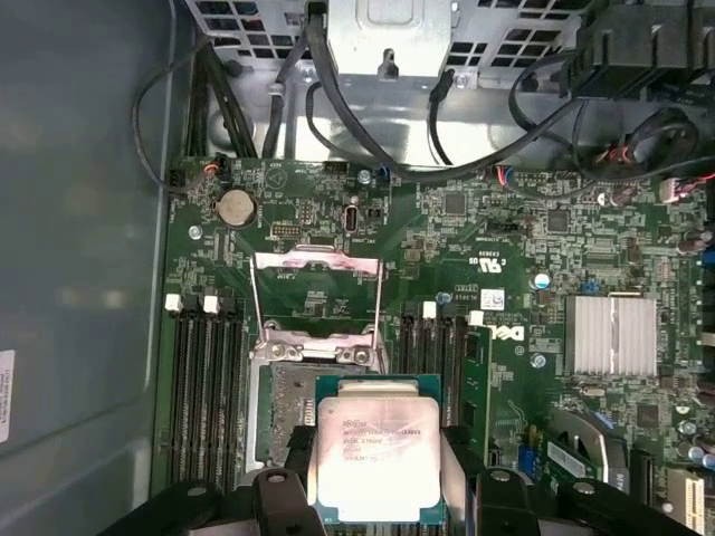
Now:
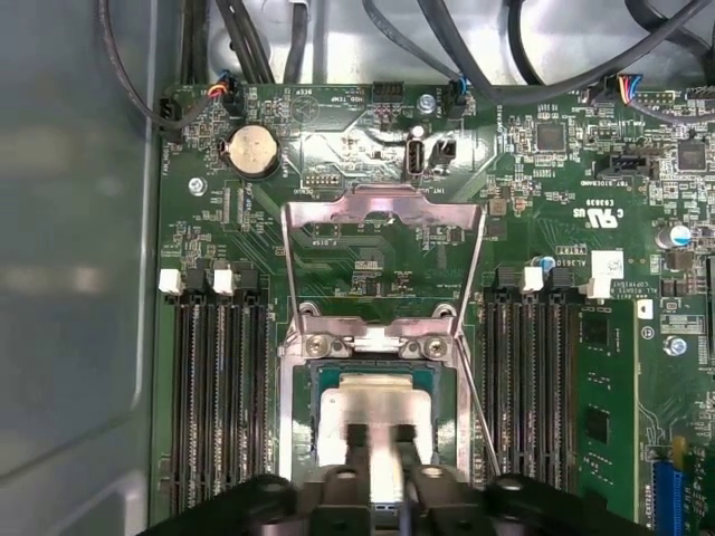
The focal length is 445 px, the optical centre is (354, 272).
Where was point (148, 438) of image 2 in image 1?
[153, 414]
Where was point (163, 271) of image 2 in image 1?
[168, 296]
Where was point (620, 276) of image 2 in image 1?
[501, 308]
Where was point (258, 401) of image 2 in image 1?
[233, 390]
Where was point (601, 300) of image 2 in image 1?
[475, 327]
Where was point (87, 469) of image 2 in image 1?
[113, 431]
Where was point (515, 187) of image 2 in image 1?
[427, 240]
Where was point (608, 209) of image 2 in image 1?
[495, 258]
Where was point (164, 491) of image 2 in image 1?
[163, 453]
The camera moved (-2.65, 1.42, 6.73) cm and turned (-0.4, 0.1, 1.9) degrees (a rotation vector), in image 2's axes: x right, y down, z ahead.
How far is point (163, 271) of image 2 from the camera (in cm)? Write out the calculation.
Match in image 1: (168, 296)
Lens distortion: small
Without the rotation = (168, 296) rotated by (0.4, -0.1, -1.9) degrees = (168, 299)
Shift in y = 299 - 271 = 28 px
Pixels from centre = 299 - 272 = 27 px
Depth = (focal length · move down - pixels from centre · move ahead) / shift = (445 · 1.42 - 27 · 6.73) / 28 = (631.9 - 181.71) / 28 = 450.19 / 28 = 16.1 cm
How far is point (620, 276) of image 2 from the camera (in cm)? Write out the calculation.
Match in image 1: (501, 308)
Lens distortion: small
Without the rotation = (501, 308) rotated by (0.4, -0.1, -1.9) degrees = (501, 300)
Shift in x = 501 - 620 = -119 px
Pixels from centre = 501 - 354 = 147 px
Depth = (focal length · move right - pixels from centre · move ahead) / shift = (445 · (-2.65) - 147 · 6.73) / (-119) = (-1179.25 - 989.31) / (-119) = -2168.56 / (-119) = 18.2 cm
